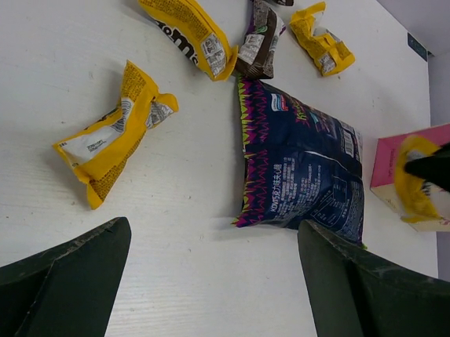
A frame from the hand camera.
The yellow snack packet located at [329, 52] lies roughly 42.4 centimetres from the fingertips.
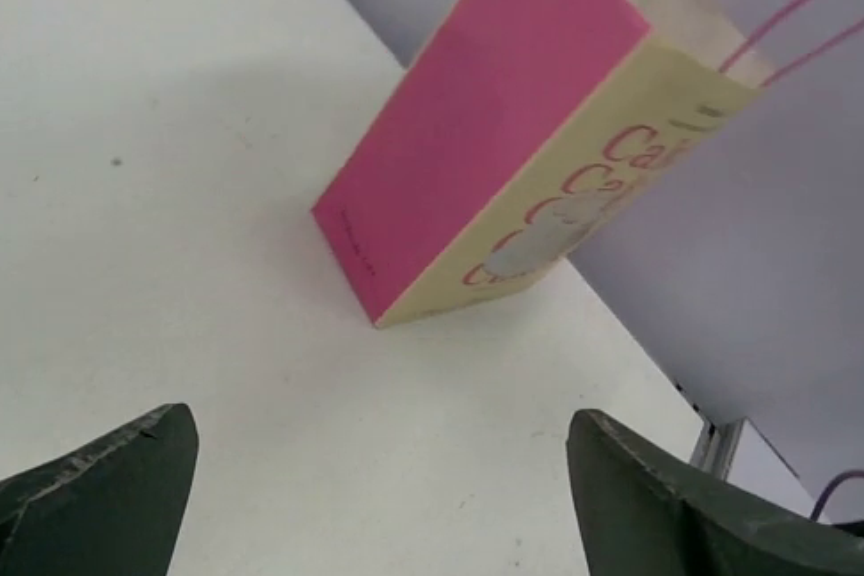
The bag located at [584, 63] lies roughly 29.5 centimetres from the fingertips.
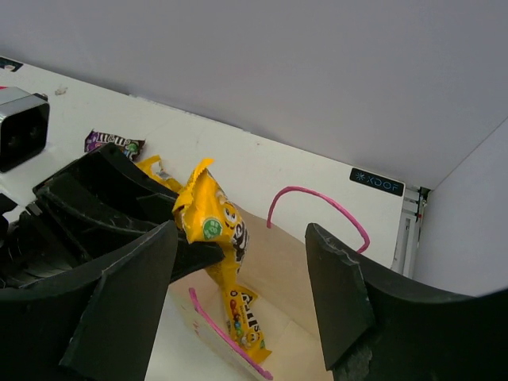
The yellow snack packet located at [203, 212] lies roughly 5.0 centimetres from the fingertips.
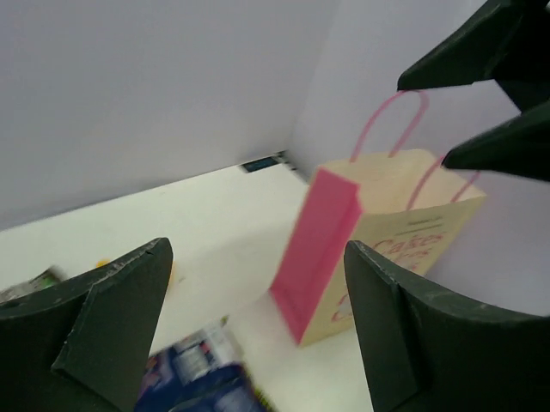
The bag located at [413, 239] lies roughly 32.6 centimetres from the fingertips.
